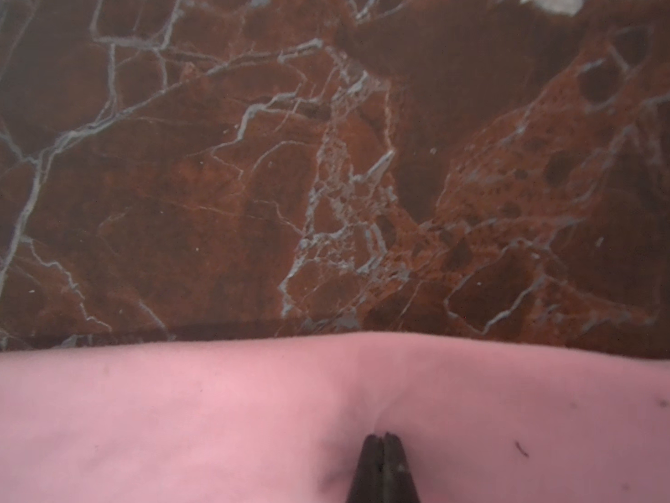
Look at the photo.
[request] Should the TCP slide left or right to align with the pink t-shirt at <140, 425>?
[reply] left
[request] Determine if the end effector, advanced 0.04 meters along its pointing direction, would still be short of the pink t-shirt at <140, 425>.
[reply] no
